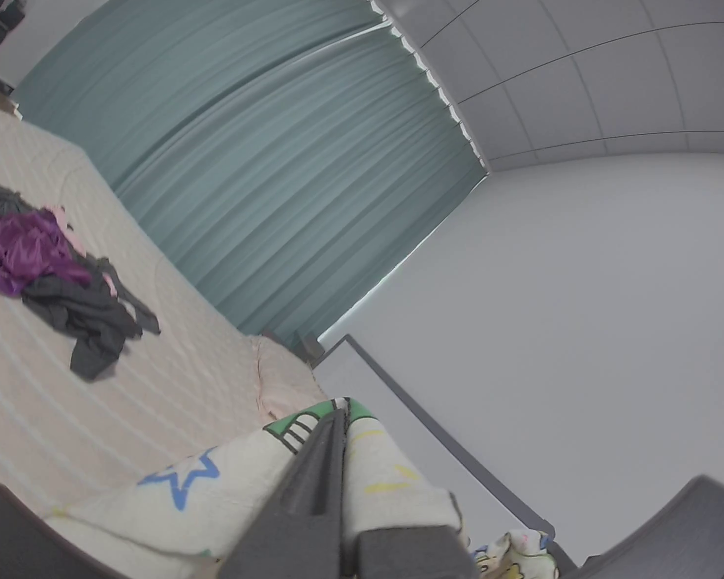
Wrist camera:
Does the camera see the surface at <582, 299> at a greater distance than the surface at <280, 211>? no
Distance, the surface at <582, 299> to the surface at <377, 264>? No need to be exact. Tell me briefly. Around 1.4 m.
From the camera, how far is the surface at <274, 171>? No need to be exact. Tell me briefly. Roughly 1.6 m.
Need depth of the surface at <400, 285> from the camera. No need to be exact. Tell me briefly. It's roughly 1.8 m from the lens.
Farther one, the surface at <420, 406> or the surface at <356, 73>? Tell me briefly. Probably the surface at <356, 73>.
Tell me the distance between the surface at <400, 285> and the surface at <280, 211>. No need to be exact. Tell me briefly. I'd say 1.0 m.
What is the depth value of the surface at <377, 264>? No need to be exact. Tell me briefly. 2.0 m, roughly.
